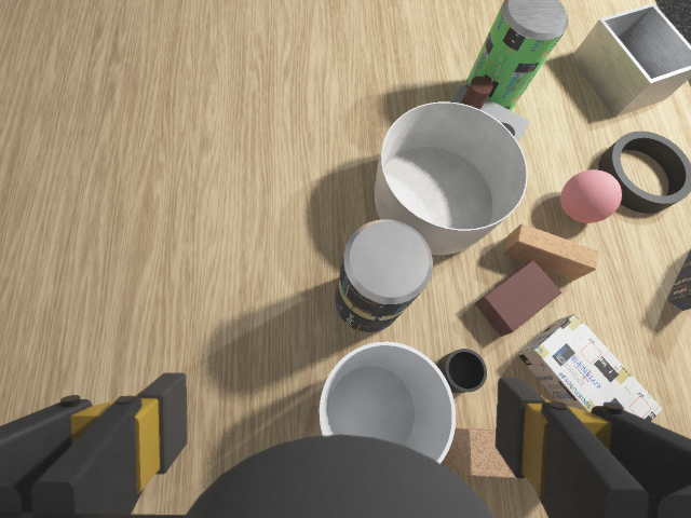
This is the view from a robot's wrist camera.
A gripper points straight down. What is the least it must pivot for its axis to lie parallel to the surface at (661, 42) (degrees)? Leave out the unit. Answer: 0
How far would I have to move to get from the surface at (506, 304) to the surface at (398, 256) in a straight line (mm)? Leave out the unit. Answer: 156
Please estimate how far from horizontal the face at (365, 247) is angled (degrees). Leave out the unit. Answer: 0
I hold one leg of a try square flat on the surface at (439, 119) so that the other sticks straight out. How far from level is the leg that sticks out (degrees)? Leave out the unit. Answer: 2
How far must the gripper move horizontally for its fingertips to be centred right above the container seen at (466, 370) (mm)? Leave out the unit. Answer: 130
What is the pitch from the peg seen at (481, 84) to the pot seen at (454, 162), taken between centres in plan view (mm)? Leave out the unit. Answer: 109
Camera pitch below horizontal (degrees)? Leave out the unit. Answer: 70
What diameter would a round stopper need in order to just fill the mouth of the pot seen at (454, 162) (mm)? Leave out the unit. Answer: 137
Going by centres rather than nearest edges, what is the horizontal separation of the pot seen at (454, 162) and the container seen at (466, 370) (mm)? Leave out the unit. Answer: 186
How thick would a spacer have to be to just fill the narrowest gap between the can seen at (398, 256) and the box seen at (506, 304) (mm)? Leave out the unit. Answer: 75
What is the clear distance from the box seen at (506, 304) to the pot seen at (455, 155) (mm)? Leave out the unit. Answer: 46
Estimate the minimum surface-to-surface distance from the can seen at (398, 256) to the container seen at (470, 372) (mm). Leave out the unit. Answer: 56
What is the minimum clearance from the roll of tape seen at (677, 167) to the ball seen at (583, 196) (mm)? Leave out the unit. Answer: 22
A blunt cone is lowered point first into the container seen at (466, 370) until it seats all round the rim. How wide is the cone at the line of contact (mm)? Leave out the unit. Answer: 32
